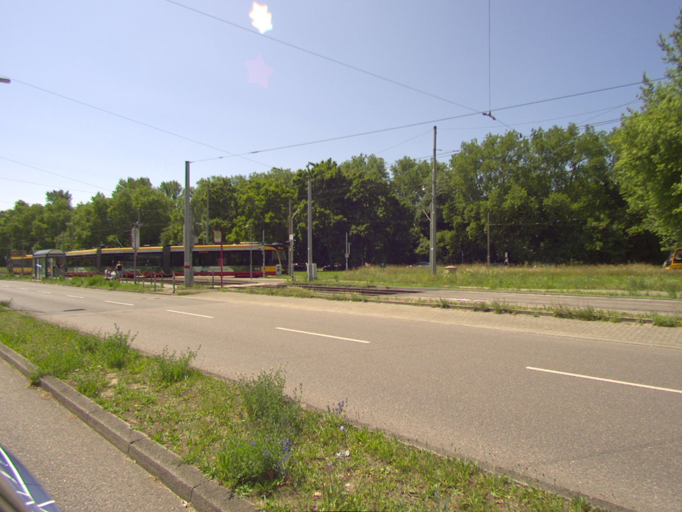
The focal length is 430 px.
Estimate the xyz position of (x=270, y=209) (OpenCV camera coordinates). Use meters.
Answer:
(-10.59, -6.79, 64.15)

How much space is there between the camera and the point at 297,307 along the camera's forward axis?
620 inches

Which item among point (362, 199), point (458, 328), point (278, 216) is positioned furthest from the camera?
point (278, 216)

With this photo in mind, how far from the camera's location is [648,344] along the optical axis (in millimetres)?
8012

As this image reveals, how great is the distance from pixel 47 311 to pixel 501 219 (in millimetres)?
64276

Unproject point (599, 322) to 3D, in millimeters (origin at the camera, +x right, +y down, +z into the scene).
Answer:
(6334, 1577, 10304)

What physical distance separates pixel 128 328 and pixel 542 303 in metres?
13.0

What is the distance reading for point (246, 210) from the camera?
63.7 metres

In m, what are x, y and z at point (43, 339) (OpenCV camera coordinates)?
(-5.71, 1.56, 8.28)

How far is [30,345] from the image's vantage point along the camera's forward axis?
304 inches

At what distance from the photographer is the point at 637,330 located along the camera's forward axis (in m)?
9.42

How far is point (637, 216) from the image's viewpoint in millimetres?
65621

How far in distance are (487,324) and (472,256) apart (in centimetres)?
6578

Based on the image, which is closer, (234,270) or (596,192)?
(234,270)

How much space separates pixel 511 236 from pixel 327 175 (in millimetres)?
38240

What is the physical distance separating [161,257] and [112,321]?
117 ft

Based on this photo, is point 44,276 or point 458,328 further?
point 44,276

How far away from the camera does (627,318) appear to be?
10247 millimetres

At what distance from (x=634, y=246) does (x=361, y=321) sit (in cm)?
7165

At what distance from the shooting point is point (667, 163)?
29.2 m

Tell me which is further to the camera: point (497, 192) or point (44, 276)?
point (497, 192)

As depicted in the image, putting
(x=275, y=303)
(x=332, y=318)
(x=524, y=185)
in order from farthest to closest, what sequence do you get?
(x=524, y=185), (x=275, y=303), (x=332, y=318)

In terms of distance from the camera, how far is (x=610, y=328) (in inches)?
380
